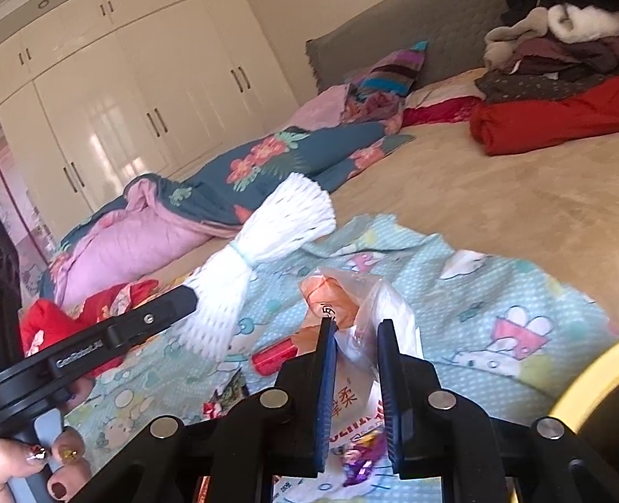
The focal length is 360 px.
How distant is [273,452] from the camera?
67 millimetres

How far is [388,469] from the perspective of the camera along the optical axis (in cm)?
22.6

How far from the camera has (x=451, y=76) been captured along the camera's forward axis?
1353 mm

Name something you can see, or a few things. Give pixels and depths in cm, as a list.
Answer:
- plastic bag (359, 308): 12.9 cm

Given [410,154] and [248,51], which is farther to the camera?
[248,51]

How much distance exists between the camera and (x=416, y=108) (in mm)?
1315

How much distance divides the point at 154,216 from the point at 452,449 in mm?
1356

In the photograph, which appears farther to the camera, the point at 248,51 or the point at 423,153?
the point at 248,51

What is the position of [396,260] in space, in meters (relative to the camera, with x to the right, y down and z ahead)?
(0.119, 0.013, 0.481)

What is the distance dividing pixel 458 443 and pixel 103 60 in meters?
3.21

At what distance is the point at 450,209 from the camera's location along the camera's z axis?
1.825 feet

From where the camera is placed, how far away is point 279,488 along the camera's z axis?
0.25 meters

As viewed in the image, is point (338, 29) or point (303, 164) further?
point (338, 29)

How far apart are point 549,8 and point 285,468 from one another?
978 mm

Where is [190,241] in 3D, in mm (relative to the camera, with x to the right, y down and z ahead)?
(-414, -31, 1185)

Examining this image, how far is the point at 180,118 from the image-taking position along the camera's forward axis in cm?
265.7

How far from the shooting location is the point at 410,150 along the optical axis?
99.7 centimetres

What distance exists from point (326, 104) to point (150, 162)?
1785 millimetres
